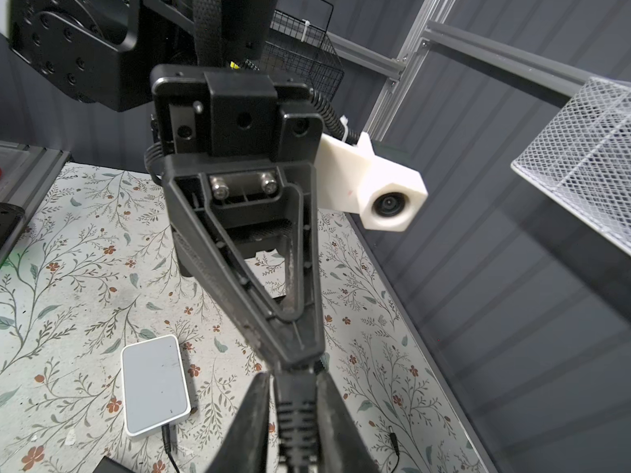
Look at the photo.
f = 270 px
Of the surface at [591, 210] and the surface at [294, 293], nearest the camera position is the surface at [294, 293].
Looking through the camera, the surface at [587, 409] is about 0.395 m away.
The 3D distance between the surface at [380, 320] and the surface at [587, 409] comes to 0.299 m.
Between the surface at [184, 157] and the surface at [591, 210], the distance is 0.389 m.
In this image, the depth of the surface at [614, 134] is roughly 0.293 m.
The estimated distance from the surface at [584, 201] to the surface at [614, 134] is 0.063 m.
